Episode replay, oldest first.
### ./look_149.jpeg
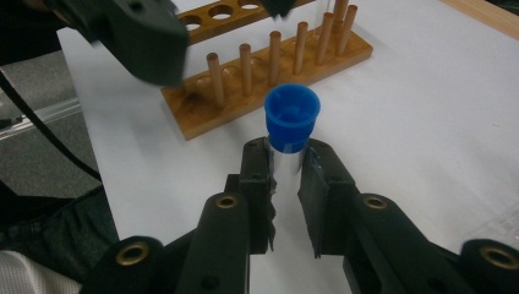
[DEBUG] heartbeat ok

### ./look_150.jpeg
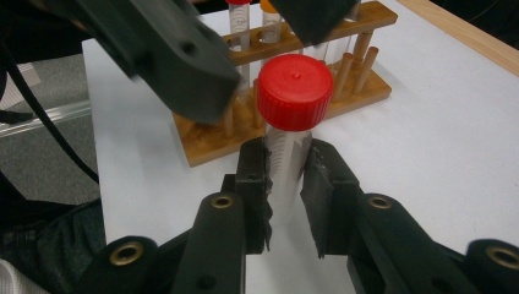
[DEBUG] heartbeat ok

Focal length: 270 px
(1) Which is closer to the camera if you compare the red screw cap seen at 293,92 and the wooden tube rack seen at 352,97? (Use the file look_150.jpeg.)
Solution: the red screw cap
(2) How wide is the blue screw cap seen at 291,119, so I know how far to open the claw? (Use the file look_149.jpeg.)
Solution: 0.012 m
